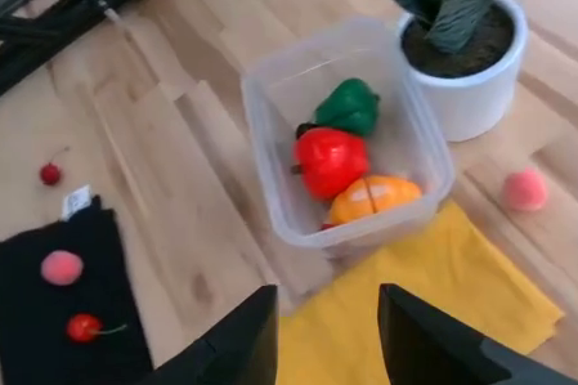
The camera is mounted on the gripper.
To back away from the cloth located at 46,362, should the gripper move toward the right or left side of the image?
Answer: right
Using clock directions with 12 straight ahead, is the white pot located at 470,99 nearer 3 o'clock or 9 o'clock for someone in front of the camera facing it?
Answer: 9 o'clock
